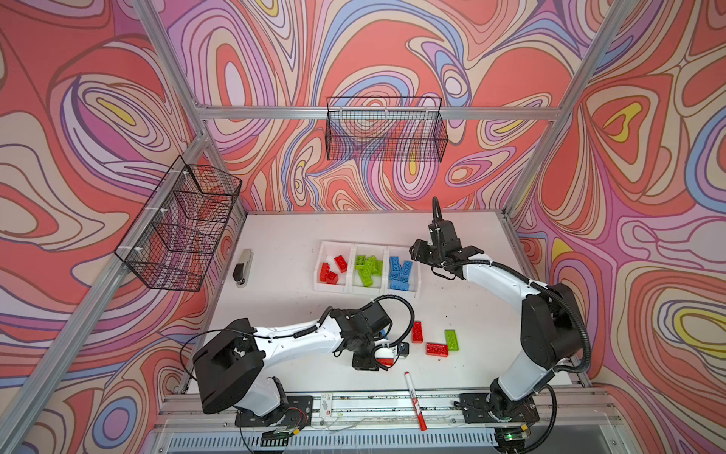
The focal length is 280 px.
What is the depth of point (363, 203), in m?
1.264
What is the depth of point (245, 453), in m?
0.683
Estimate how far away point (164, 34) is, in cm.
75.5
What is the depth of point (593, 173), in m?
0.811
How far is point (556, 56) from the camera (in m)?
0.828
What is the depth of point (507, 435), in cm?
72.1
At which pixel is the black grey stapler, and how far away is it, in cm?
(241, 273), 99.0 cm
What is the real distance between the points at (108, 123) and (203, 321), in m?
0.641
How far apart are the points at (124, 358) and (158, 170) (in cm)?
48.3
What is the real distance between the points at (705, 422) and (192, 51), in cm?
149.6
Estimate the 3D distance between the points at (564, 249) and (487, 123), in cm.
50.4
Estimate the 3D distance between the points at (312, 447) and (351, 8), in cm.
114.6
